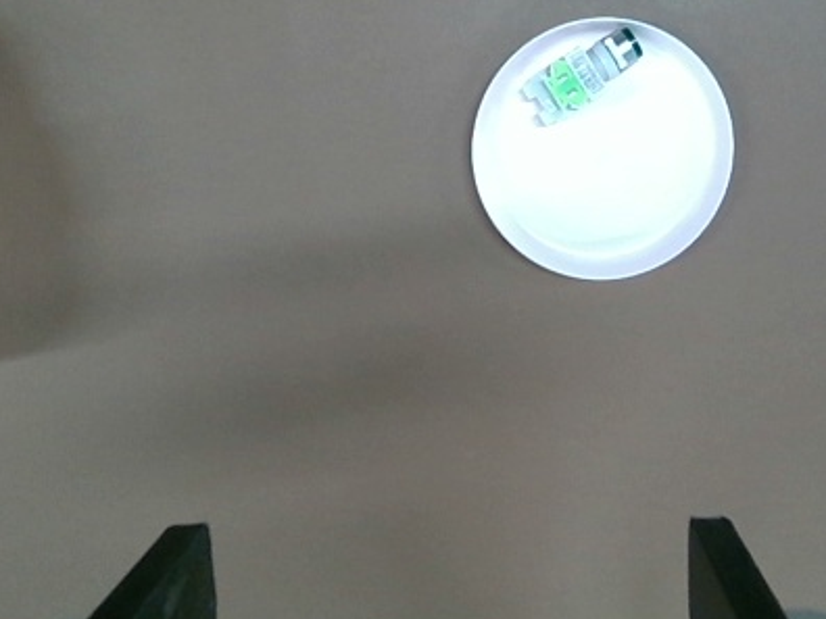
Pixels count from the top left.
the plate at 616,186 lateral displacement from the gripper axis (centimetres): 10 to the right
the green switch at 580,78 forward distance from tips along the approach axis (centimetres): 41
the green switch at 580,78 lateral side relative to the gripper: right
Hand cam up/down from the gripper axis for the green switch at 580,78: up
